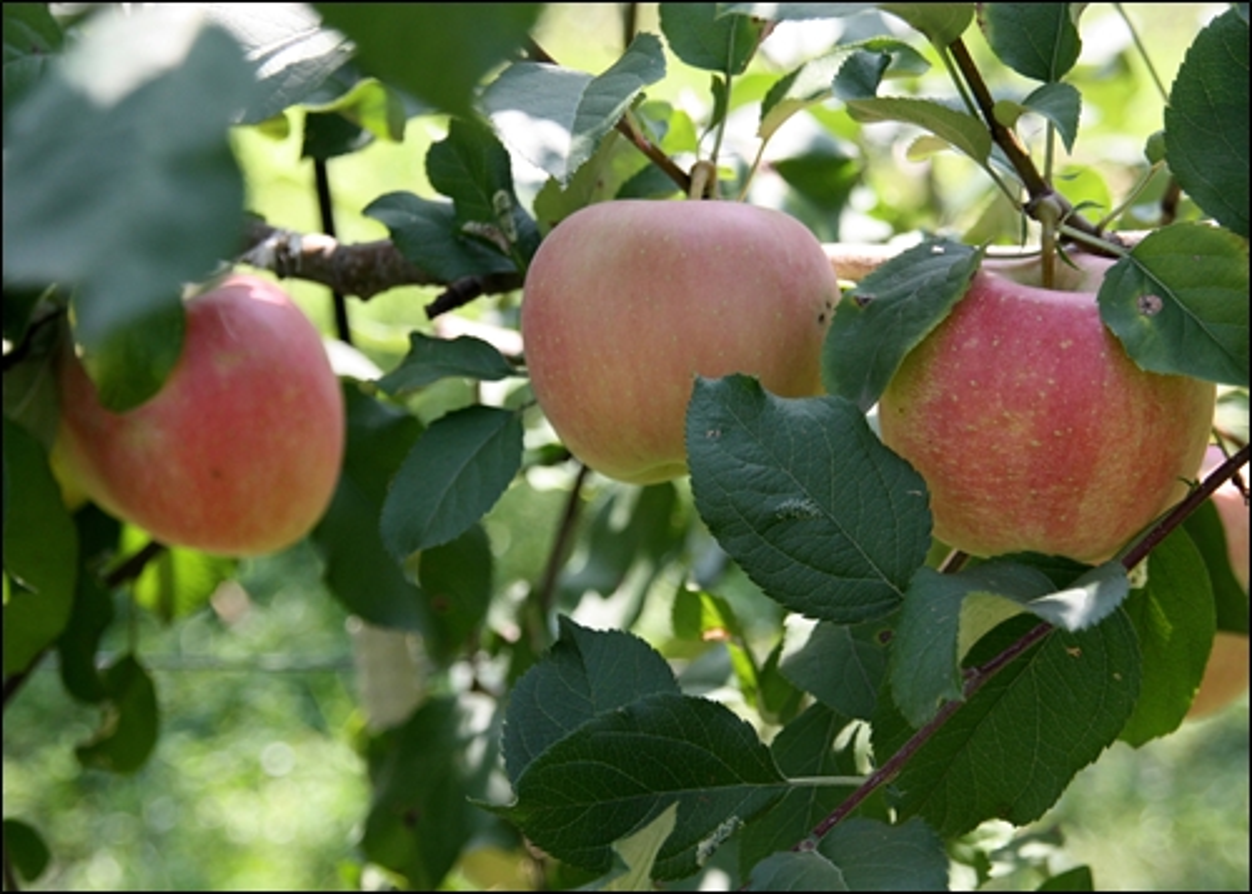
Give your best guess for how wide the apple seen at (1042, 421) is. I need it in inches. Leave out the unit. 3.1
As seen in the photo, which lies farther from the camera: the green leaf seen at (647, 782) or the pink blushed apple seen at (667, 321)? pink blushed apple
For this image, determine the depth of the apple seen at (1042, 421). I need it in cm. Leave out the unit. 54.0
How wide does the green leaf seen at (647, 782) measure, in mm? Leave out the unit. 40
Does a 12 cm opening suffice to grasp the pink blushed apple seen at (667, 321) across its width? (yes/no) Yes
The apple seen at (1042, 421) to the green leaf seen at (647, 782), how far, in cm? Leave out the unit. 13.4
